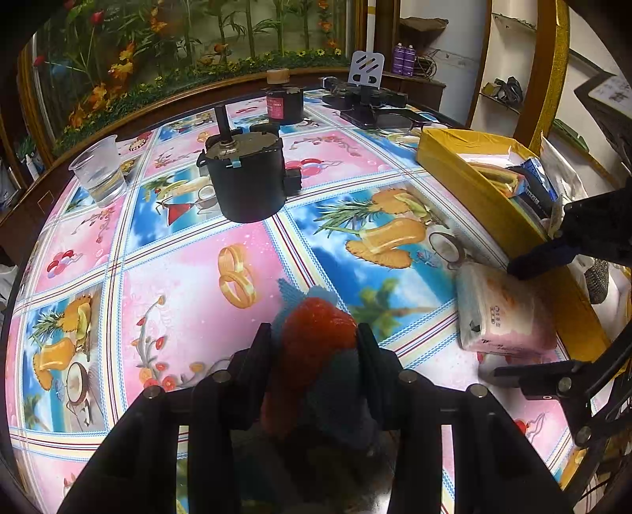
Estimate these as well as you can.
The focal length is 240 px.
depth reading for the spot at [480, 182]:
17.2 cm
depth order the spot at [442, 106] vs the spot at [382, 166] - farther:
the spot at [442, 106]
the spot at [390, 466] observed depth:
8.4 cm
